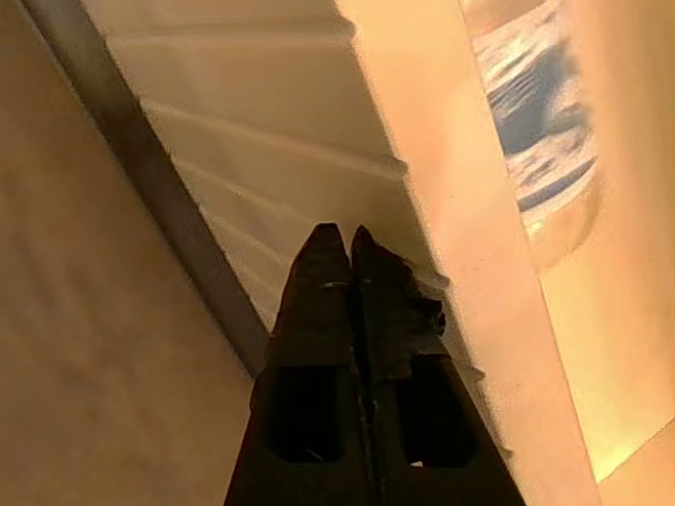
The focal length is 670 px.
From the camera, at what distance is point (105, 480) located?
21.53 inches

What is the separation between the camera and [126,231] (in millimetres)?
506

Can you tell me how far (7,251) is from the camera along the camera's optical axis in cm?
46.4

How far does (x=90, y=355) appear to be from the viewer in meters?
0.514

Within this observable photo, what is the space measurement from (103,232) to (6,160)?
0.279 ft

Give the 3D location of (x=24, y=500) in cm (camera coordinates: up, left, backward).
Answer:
(-20.0, 25.4, -51.3)

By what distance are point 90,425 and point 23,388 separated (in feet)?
0.211

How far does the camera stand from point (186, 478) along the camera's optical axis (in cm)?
58.8

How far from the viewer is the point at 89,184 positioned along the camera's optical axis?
48.3 centimetres

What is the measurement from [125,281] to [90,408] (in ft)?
0.361

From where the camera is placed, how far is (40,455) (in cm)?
51.2

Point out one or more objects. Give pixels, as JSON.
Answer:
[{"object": "dark handle bar", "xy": [114, 121]}]

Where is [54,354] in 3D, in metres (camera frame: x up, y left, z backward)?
(-0.078, 0.219, -0.499)

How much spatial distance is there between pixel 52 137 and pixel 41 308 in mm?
127

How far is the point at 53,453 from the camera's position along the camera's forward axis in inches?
20.35
